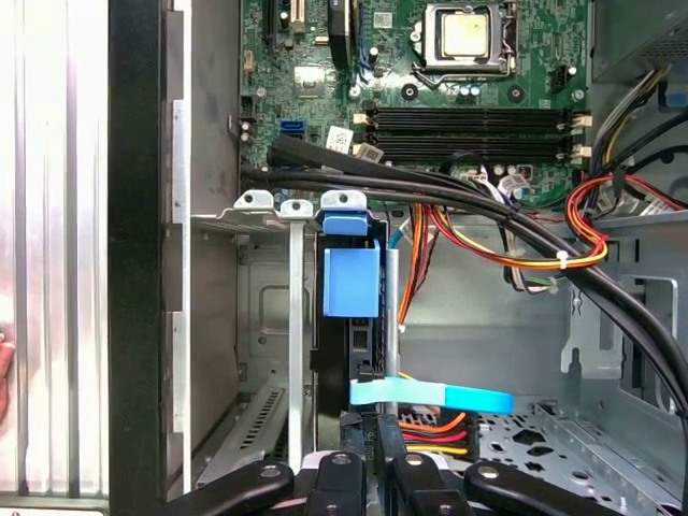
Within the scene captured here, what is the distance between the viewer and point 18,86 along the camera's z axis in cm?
31.8

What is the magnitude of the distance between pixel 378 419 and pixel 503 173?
210mm

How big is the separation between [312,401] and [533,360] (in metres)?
0.216

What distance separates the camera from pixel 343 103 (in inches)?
11.83

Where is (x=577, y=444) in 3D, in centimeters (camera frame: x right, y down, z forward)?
(13.8, 10.7, 24.8)

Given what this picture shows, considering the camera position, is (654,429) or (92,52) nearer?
(654,429)

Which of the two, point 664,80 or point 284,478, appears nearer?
point 284,478

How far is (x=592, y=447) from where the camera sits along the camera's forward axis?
248mm

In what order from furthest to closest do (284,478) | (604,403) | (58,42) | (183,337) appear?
(58,42)
(604,403)
(183,337)
(284,478)

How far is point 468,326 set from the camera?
319mm

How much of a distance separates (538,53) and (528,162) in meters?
0.079

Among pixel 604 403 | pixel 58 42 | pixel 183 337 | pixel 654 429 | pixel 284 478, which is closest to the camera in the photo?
pixel 284 478

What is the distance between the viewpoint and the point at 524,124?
0.962ft

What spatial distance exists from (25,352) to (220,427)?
0.620 ft

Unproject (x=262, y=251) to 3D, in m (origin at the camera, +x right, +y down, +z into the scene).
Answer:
(-0.061, -0.009, 0.317)

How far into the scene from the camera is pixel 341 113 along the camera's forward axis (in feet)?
0.986

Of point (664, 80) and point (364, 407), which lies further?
point (664, 80)

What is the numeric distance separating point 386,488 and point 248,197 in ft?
0.362

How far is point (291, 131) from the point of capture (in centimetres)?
29.7

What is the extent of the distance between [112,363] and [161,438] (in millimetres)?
31

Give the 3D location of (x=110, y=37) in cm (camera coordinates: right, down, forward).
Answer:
(-8.1, -7.8, 14.5)

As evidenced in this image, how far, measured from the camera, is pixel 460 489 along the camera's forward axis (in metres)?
0.101

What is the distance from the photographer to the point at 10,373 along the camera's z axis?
325 millimetres
